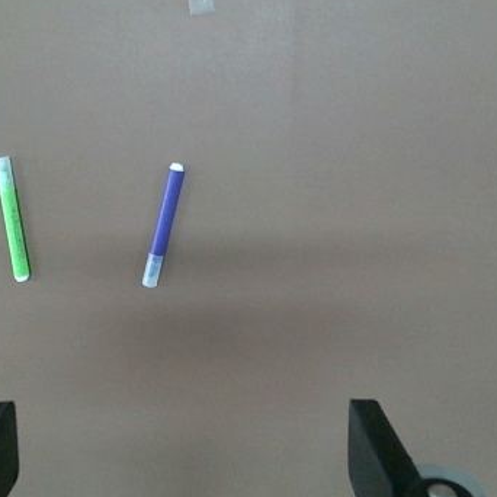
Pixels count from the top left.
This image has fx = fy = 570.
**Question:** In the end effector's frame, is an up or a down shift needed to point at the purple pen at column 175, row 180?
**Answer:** The gripper should go up.

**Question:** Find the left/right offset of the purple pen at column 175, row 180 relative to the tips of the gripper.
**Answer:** About 3.5 cm to the left.

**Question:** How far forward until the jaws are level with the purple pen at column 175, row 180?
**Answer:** Roughly 40.3 cm.

